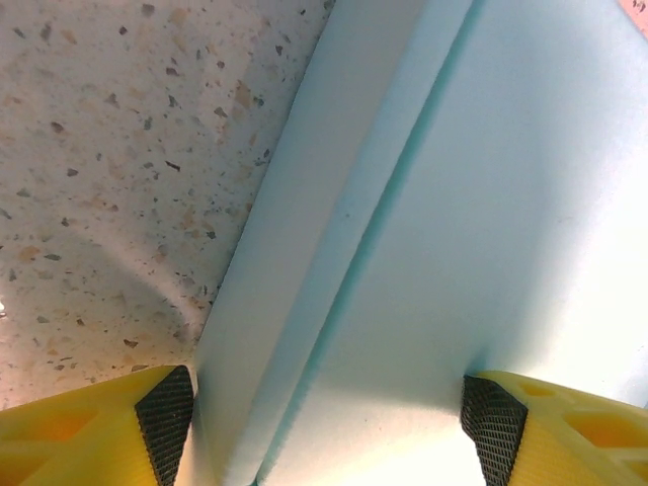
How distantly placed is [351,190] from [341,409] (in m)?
0.044

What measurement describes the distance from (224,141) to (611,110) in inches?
3.14

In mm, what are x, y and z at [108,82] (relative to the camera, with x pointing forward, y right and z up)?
(74, -41, 30)

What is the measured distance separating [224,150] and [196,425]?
6.1 cm

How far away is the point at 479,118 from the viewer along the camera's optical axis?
65 millimetres

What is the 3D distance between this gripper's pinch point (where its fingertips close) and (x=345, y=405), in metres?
0.016

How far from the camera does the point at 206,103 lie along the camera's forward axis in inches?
3.22

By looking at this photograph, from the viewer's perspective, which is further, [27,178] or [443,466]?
[443,466]

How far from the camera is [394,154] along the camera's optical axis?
0.062m

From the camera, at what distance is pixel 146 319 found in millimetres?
93

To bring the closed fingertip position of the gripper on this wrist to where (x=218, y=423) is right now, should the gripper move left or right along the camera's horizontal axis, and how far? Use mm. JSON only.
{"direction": "left", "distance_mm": 22}

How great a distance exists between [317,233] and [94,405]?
0.166 feet

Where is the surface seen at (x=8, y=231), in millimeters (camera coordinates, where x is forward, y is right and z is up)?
(75, -61, 2)

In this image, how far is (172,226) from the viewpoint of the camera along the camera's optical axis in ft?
0.289

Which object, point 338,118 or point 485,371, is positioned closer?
point 338,118

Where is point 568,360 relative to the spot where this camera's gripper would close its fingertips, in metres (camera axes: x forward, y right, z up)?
(0.014, 0.066, 0.002)

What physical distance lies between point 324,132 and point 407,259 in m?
0.027

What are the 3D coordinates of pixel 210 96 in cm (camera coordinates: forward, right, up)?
(8.2, -2.4, 3.0)

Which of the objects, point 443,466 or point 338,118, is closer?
point 338,118

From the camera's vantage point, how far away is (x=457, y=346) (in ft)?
0.277

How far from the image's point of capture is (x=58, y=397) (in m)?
0.072

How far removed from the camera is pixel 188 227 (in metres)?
0.090

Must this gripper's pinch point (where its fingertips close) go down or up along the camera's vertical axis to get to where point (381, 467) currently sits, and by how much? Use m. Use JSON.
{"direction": "down", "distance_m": 0.018}

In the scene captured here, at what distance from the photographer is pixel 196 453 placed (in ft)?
0.280
